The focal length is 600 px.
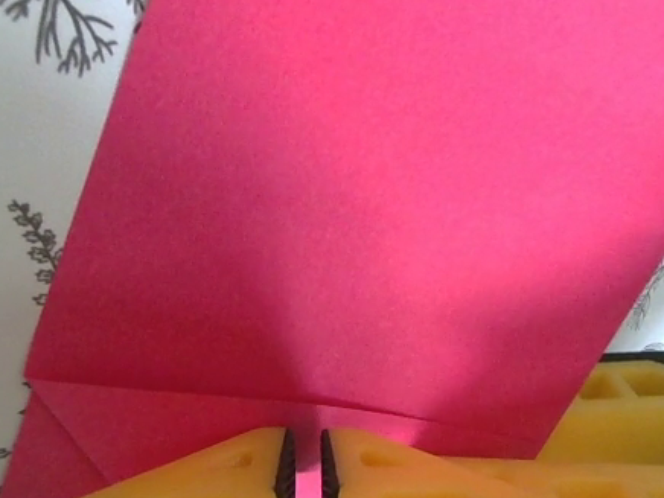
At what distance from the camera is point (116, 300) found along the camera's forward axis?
2.93 inches

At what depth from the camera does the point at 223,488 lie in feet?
0.231

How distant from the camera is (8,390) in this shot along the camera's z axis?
2.77 inches

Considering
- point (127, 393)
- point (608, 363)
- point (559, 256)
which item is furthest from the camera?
point (608, 363)

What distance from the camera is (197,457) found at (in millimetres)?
78

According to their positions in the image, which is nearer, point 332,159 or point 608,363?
point 332,159

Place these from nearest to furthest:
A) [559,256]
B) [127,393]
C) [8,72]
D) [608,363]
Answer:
[8,72], [127,393], [559,256], [608,363]

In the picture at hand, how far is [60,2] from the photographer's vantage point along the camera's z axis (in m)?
0.060

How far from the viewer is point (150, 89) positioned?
0.068m

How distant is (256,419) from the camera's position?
9.1 cm

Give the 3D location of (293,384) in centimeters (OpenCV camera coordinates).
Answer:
(-0.6, 2.1, 9.2)

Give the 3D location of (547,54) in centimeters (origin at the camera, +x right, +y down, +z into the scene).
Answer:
(3.1, -2.8, 8.5)

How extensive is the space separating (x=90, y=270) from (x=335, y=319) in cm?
3.6

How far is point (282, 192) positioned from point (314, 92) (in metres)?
0.014

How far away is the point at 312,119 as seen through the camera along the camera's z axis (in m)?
0.078

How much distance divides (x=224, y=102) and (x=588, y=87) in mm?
54

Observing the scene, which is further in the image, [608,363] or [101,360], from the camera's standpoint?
[608,363]

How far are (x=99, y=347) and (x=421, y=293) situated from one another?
48 millimetres

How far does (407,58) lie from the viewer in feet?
0.261

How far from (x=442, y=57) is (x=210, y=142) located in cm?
3.4

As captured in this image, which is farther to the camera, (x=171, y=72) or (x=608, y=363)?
(x=608, y=363)

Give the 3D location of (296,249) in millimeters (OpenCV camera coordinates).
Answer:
(-5, 0, 84)
